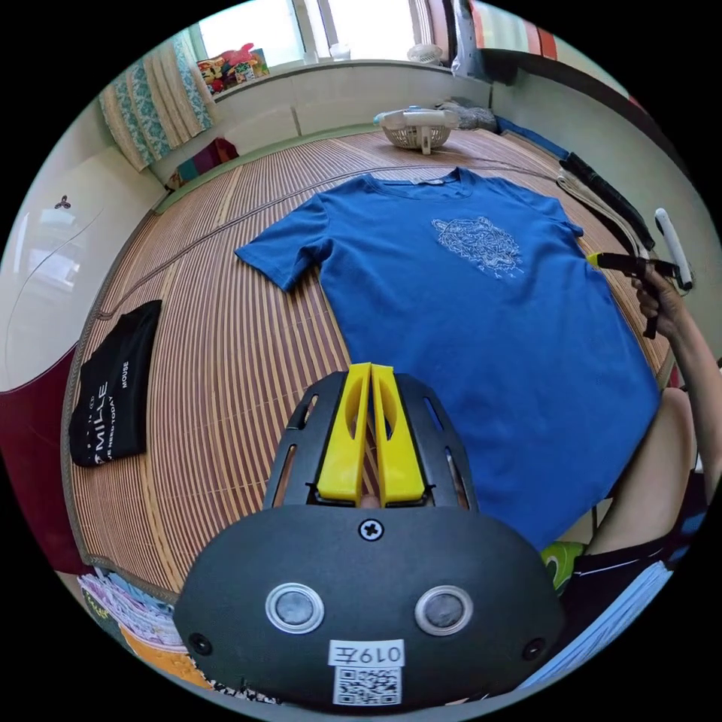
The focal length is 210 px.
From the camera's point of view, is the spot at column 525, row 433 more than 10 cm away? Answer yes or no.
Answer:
yes
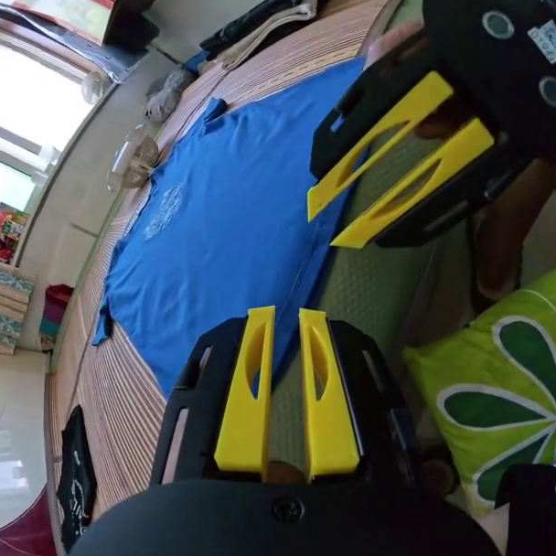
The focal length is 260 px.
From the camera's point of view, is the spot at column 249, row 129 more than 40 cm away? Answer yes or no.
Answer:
yes
